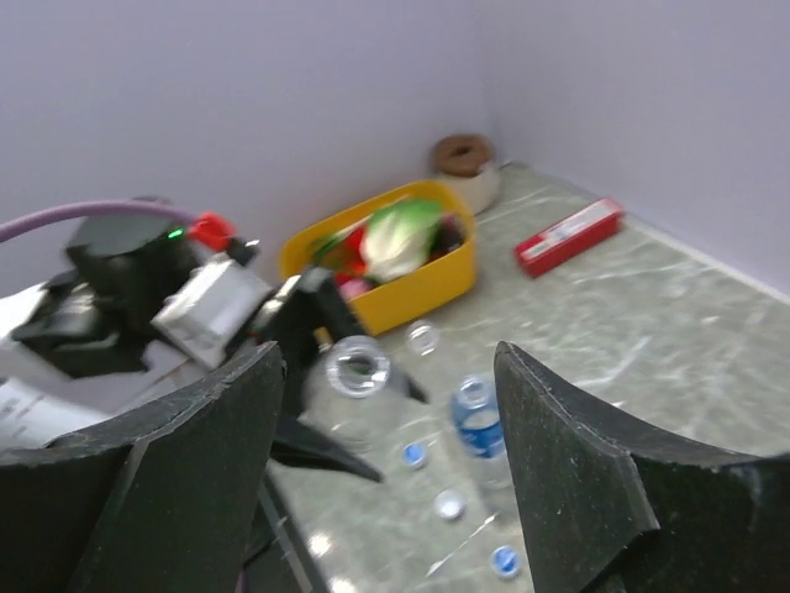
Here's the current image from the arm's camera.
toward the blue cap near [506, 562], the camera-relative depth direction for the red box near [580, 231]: closer
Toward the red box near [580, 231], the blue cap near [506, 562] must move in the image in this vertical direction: up.
